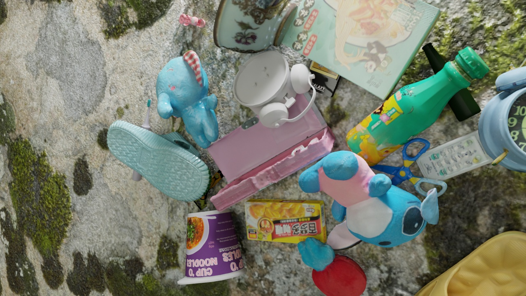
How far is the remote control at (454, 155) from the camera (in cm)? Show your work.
Edge pixels: (421, 172), (482, 147)
Real size across the view ≈ 9.7 cm
Size in pixels = √((482 − 421)² + (172 − 147)²) = 66 px
Focal length ≈ 380 px
Distance = focal length × real size / size in pixels = 380 × 9.7 / 66 = 55.8 cm
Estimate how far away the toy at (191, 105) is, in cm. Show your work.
Edge pixels: (168, 61), (208, 147)
Real size across the view ≈ 17.9 cm
Size in pixels = √((208 − 168)² + (147 − 61)²) = 95 px
Distance = focal length × real size / size in pixels = 380 × 17.9 / 95 = 71.6 cm
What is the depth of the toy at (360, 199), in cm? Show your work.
Edge pixels: (302, 190), (436, 190)
Real size across the view ≈ 20.5 cm
Size in pixels = 436 − 302 = 134 px
Distance = focal length × real size / size in pixels = 380 × 20.5 / 134 = 58.1 cm
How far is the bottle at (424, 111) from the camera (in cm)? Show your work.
Edge pixels: (353, 152), (480, 57)
Real size across the view ≈ 22.8 cm
Size in pixels = √((480 − 353)² + (152 − 57)²) = 159 px
Distance = focal length × real size / size in pixels = 380 × 22.8 / 159 = 54.5 cm
